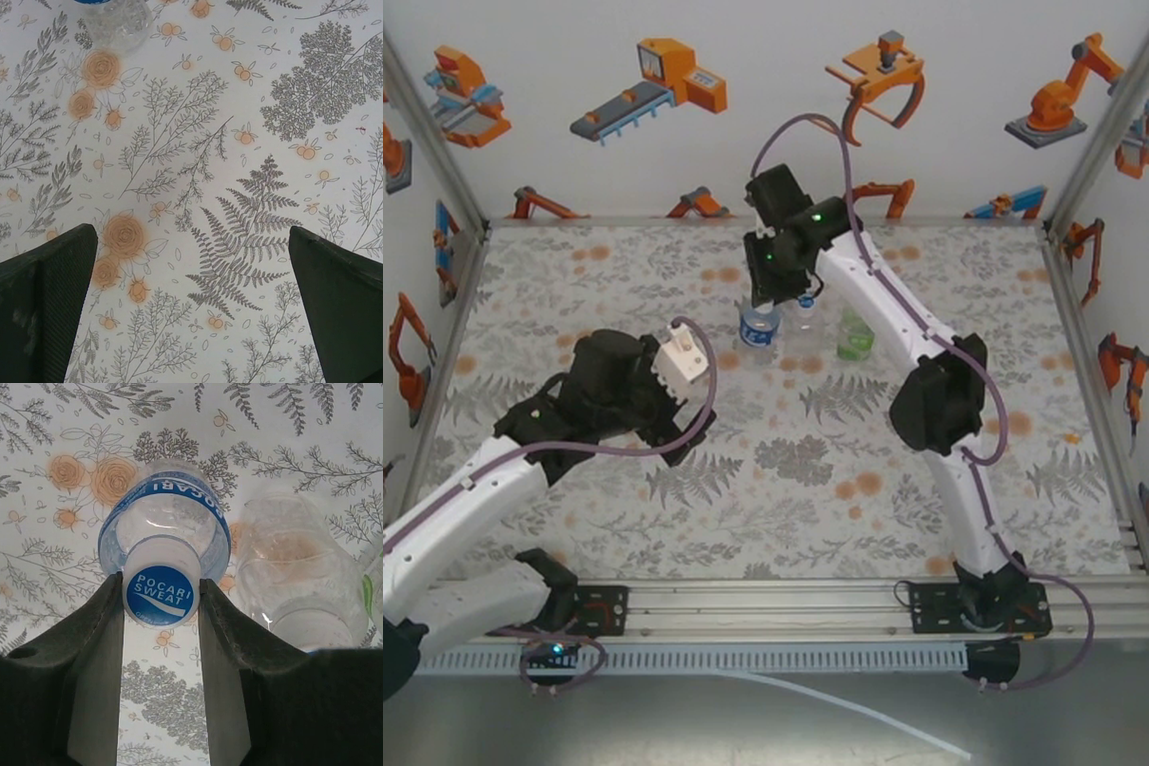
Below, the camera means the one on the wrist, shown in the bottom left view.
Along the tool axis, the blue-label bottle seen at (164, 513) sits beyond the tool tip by 1.3 inches.
